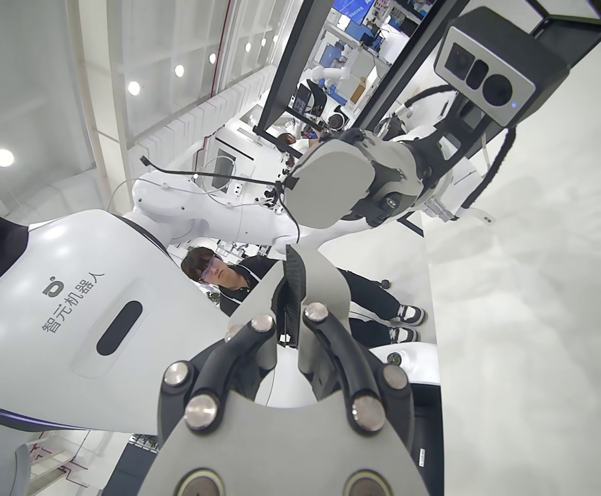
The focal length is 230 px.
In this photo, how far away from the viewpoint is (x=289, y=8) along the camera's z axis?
408.7 centimetres

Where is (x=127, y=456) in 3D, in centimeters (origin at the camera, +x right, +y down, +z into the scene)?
(-219.3, 283.7, 289.8)

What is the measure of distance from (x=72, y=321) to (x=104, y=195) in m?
4.084

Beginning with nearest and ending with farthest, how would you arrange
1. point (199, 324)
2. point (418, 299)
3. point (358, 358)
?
1. point (358, 358)
2. point (199, 324)
3. point (418, 299)

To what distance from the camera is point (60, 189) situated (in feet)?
8.947

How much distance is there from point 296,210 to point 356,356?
9.7 cm

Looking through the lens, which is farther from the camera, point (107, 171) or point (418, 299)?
point (107, 171)

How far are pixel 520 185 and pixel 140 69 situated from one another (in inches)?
152.69

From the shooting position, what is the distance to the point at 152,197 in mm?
397

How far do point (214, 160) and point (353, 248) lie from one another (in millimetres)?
4059

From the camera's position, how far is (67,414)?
0.729 feet

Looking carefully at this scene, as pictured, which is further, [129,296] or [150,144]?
[150,144]

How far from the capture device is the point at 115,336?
0.265 meters

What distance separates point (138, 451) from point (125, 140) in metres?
4.175

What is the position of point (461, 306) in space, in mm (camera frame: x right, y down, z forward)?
(240, 82, 301)

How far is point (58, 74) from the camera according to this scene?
201.0cm

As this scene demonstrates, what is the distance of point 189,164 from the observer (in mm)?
4384

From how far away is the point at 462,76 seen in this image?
0.393ft

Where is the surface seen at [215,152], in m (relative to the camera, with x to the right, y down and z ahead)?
(-1.581, -2.004, 4.762)

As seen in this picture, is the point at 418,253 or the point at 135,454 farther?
the point at 135,454

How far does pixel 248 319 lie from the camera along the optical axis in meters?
0.089

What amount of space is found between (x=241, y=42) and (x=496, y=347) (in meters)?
5.477

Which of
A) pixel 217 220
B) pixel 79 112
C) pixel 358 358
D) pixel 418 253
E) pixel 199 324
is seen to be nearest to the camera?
pixel 358 358
